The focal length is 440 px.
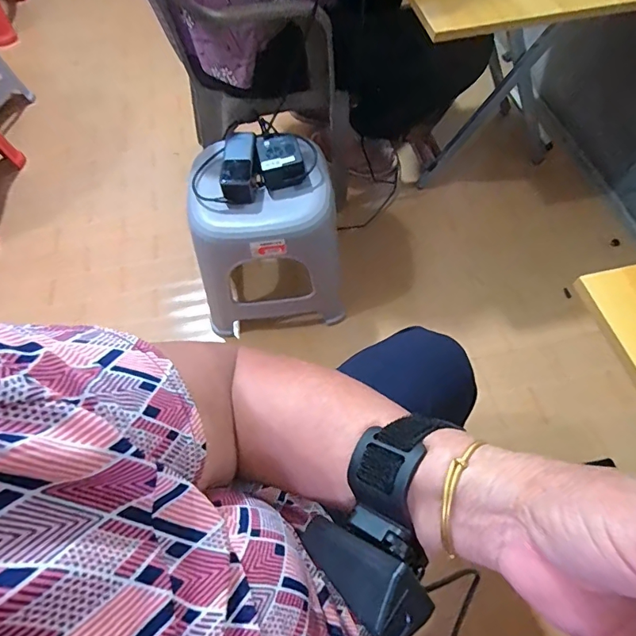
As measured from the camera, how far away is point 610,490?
153mm

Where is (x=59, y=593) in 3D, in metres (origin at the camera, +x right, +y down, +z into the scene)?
(-0.076, 0.082, 0.131)

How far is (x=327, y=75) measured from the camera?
32.13 inches

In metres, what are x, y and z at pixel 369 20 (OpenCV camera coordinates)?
(0.087, -0.507, 0.752)

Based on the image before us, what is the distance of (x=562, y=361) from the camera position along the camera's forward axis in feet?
2.797

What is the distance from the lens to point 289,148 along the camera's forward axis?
0.747 metres

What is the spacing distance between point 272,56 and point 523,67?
1.645 ft

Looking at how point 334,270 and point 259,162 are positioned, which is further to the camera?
point 334,270

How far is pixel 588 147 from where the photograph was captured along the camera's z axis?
41.90 inches

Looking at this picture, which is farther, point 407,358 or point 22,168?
point 22,168

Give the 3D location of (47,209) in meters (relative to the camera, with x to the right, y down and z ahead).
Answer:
(-0.689, -0.276, 1.125)

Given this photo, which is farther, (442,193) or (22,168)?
(22,168)

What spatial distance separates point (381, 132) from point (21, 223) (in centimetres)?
92.6

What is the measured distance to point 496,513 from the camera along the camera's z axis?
0.182 metres

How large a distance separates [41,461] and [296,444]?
13.4 cm

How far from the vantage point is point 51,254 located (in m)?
1.086

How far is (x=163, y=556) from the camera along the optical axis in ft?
0.551

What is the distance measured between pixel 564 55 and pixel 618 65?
135 mm

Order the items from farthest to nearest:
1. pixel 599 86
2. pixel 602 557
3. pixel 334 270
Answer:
pixel 599 86, pixel 334 270, pixel 602 557

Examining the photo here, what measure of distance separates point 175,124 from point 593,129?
1.125 meters

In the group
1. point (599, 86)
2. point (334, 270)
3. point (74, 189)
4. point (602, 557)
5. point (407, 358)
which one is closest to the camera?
point (602, 557)

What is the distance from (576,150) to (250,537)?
1.216m

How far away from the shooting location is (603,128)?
1.023 meters
